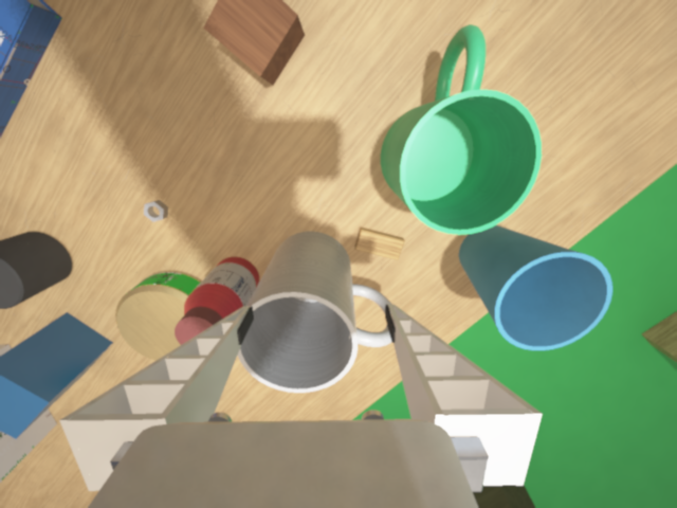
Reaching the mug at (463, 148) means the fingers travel eleven centimetres to the right, seven centimetres up and thirteen centimetres forward.
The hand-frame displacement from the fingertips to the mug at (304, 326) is two centimetres to the left, seven centimetres down and ten centimetres forward.
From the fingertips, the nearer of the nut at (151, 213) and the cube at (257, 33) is the cube.
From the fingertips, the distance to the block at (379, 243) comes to fourteen centimetres.
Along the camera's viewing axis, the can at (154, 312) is twenty-seven centimetres out.
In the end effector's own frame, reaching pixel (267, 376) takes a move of four centimetres to the left, seven centimetres down and three centimetres forward.
